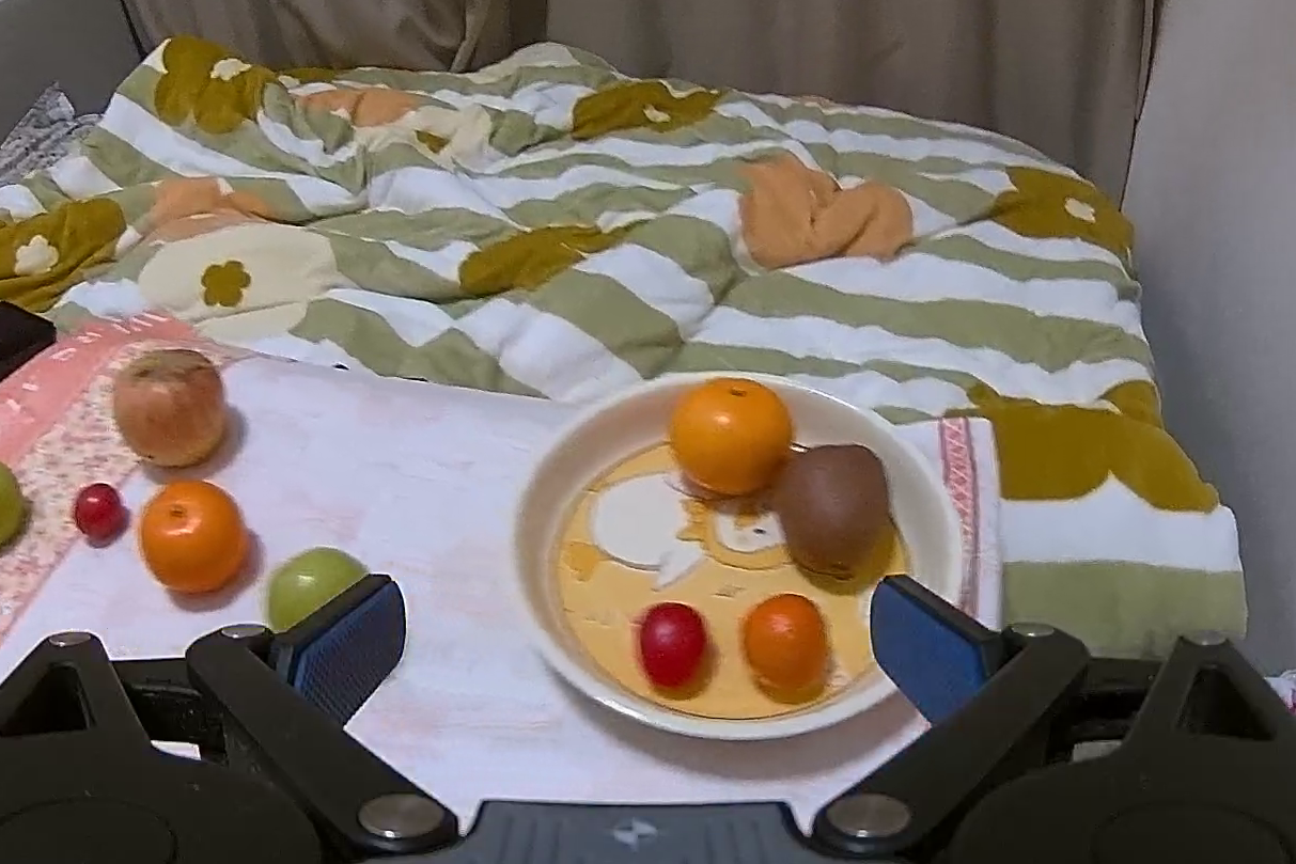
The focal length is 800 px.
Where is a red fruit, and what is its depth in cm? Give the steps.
Position in the image: (675, 643)
Opposite edges: (672, 602), (672, 692)
Size in pixels = 692 - 602 = 90 px
True size ~ 3.6 cm
Depth = focal length * true size / size in pixels = 800 * 3.6 / 90 = 32.0 cm
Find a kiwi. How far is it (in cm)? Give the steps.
Position in the image: (836, 512)
Opposite edges: (824, 445), (838, 578)
Size in pixels = sqrt((838 - 824)**2 + (578 - 445)**2) = 134 px
True size ~ 5.9 cm
Depth = focal length * true size / size in pixels = 800 * 5.9 / 134 = 35.2 cm
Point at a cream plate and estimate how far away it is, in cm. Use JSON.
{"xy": [547, 477], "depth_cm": 36.9}
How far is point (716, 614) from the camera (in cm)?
33.3
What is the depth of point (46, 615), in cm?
33.3
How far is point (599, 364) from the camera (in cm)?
72.7
